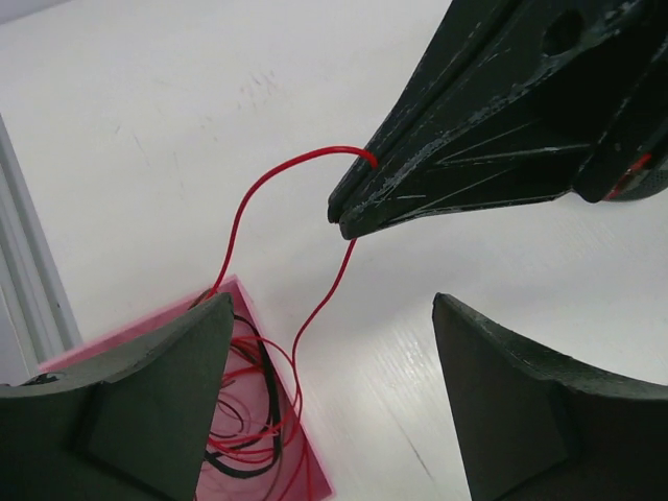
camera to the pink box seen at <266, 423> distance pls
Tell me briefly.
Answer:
The depth of the pink box seen at <266, 423> is 33.6 centimeters.
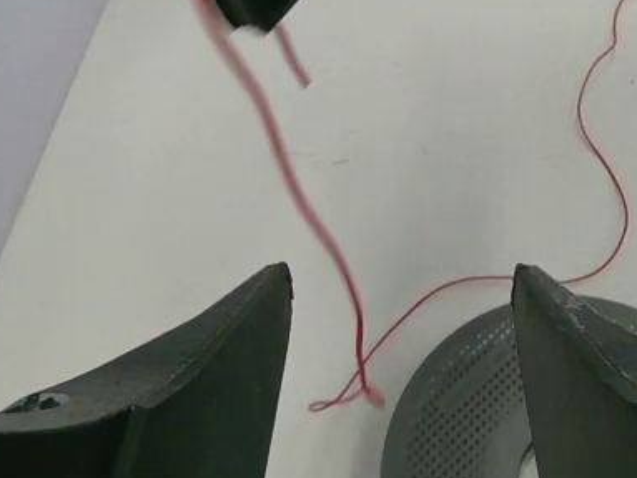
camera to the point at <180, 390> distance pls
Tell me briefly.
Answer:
The depth of the point at <180, 390> is 8.4 centimeters.
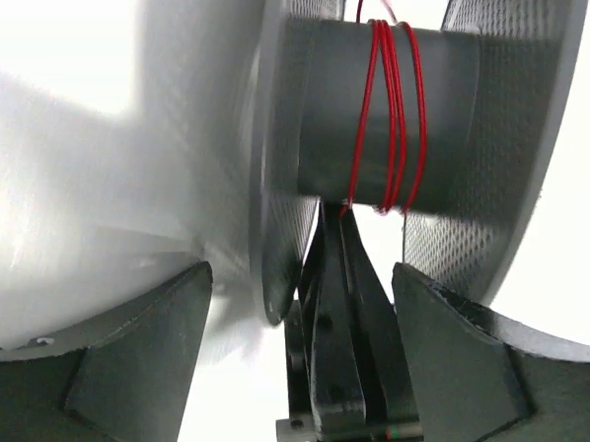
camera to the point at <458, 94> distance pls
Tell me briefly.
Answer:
The depth of the point at <458, 94> is 14.1 centimeters.
